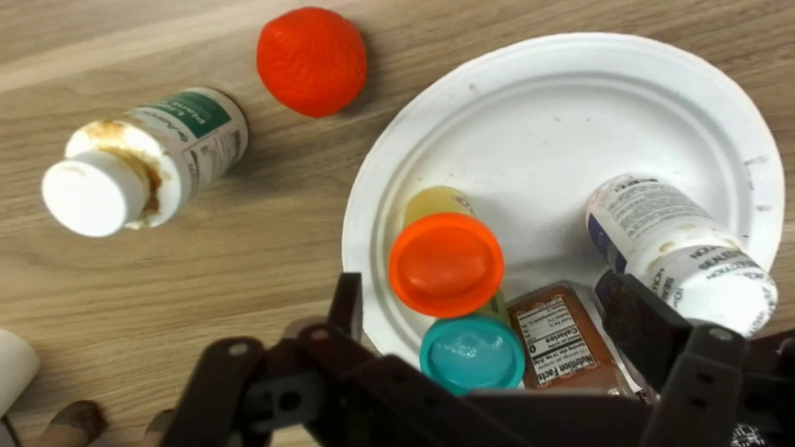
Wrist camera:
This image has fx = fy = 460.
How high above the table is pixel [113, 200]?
95 millimetres
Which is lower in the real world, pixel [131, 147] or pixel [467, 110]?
Pixel [467, 110]
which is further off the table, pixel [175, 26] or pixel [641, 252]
Pixel [641, 252]
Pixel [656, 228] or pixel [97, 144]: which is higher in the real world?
Pixel [97, 144]
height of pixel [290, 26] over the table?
42 millimetres
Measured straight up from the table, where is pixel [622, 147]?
0 millimetres
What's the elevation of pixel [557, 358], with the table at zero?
60 millimetres
